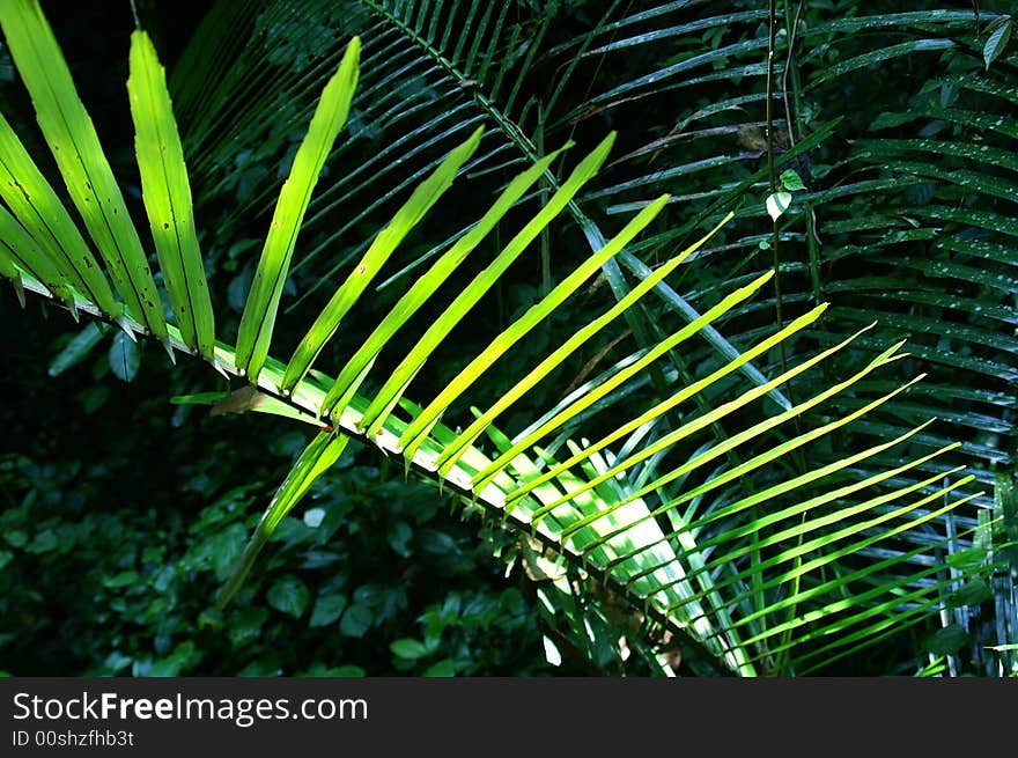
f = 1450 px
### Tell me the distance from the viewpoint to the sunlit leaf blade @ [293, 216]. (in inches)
60.1

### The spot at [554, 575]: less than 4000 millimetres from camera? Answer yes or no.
yes

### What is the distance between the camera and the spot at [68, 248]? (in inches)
63.7

